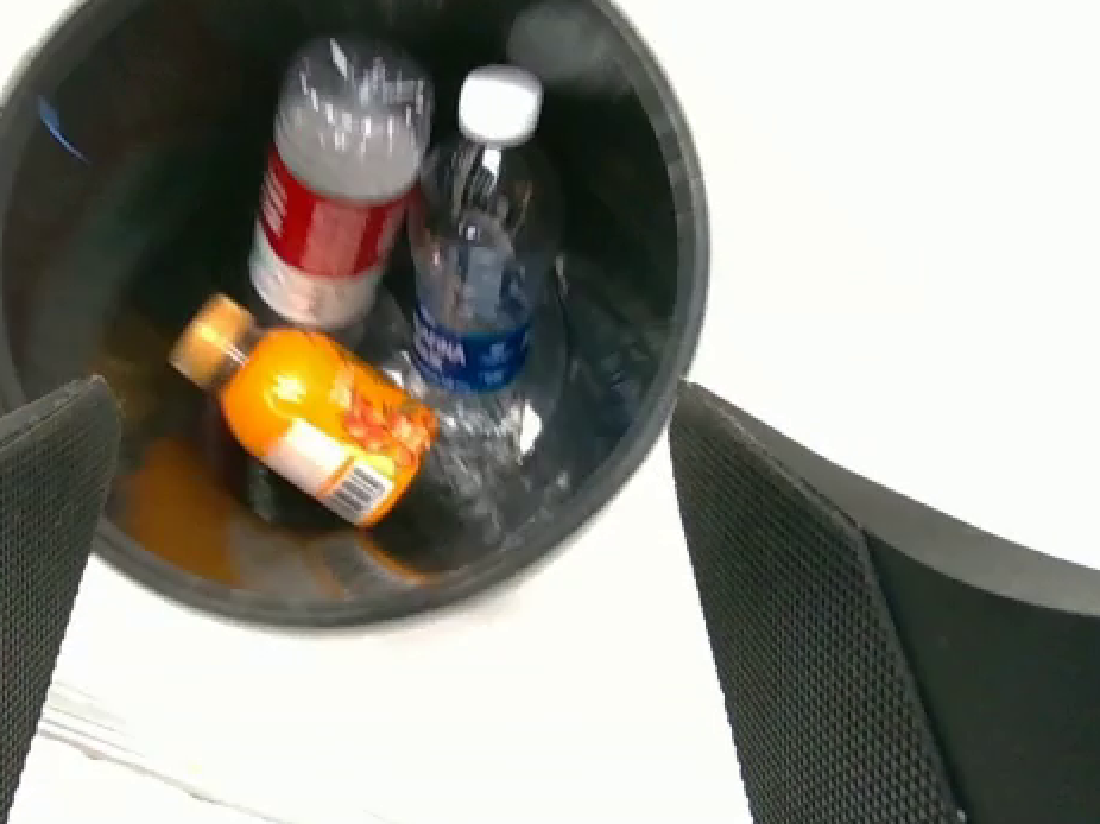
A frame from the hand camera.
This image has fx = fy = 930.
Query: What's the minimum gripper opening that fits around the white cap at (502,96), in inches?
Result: Something like 1.2 inches.
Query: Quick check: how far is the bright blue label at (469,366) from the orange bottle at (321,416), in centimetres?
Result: Around 7.2 centimetres, point to point.
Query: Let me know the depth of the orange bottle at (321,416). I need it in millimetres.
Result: Estimated at 427 millimetres.
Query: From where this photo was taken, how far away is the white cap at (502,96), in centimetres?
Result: That's 36.2 centimetres.
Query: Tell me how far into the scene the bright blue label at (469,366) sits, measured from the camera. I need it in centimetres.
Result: 43.9 centimetres.
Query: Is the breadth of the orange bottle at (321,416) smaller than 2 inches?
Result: No.
